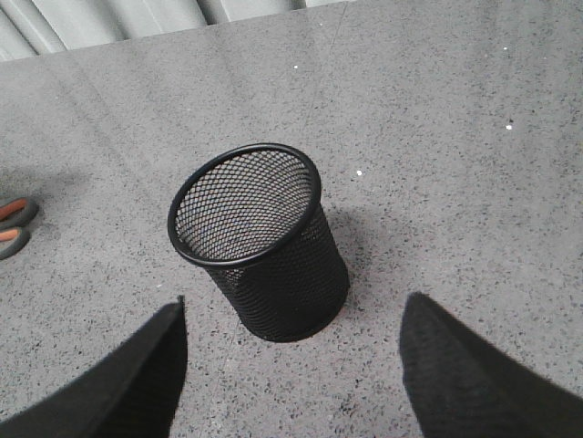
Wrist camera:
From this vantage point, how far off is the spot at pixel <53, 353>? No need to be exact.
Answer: Approx. 0.34 m.
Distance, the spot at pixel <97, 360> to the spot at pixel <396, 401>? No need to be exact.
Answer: Approx. 0.21 m.
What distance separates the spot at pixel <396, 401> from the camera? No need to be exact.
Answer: Approx. 0.25 m.
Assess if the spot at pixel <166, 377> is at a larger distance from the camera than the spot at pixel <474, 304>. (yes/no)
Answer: No.
